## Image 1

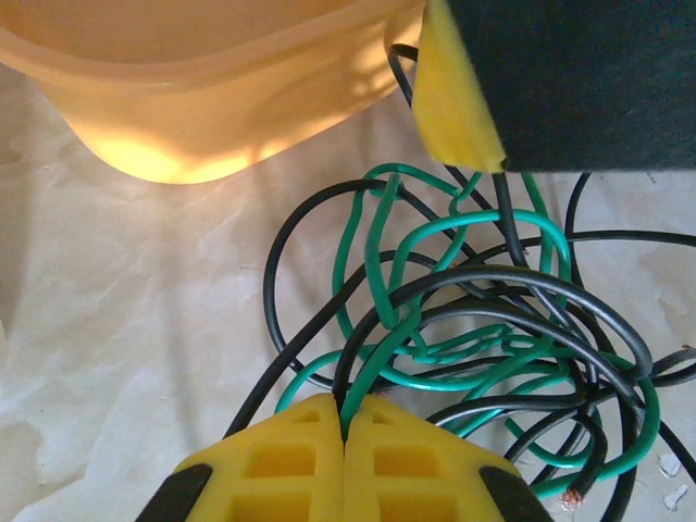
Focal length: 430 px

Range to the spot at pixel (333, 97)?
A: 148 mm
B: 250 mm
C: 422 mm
A
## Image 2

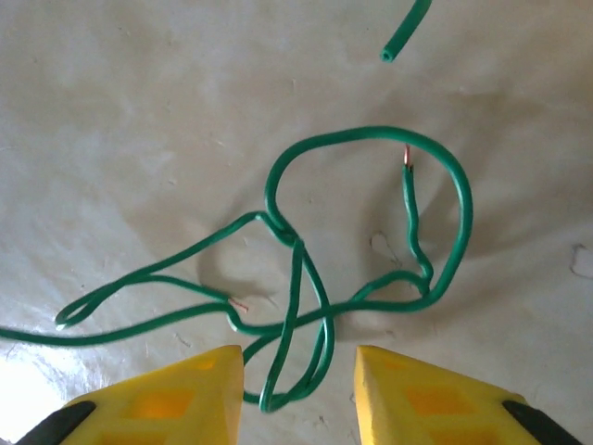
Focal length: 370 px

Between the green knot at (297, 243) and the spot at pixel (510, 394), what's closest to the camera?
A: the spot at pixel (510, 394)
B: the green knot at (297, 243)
A
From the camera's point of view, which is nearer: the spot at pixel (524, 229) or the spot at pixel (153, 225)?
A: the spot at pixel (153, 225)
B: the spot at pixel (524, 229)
B
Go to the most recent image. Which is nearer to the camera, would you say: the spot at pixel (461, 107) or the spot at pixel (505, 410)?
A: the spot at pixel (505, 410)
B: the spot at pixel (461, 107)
A
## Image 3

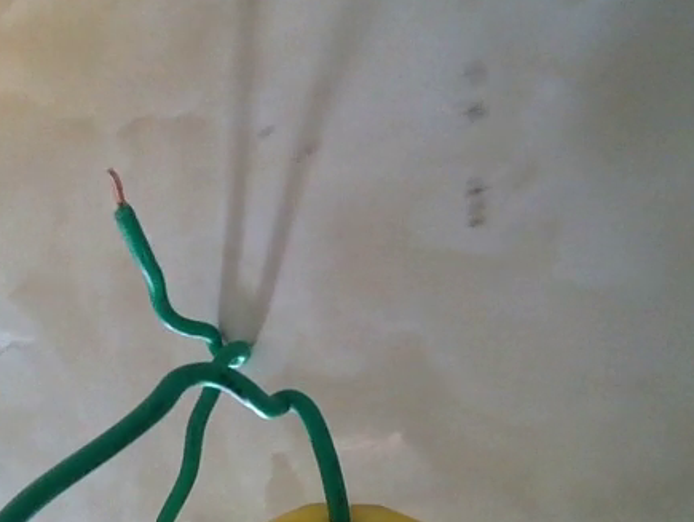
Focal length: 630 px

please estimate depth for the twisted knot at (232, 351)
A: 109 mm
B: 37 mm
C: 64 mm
A
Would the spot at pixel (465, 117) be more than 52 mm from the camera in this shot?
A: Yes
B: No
A
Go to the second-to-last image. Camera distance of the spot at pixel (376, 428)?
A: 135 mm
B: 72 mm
B
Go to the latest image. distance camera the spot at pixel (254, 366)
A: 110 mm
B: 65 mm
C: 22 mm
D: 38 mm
A
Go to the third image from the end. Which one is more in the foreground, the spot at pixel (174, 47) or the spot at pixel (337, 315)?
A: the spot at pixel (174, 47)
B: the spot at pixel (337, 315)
B
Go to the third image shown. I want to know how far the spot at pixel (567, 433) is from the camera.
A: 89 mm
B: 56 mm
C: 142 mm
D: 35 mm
A
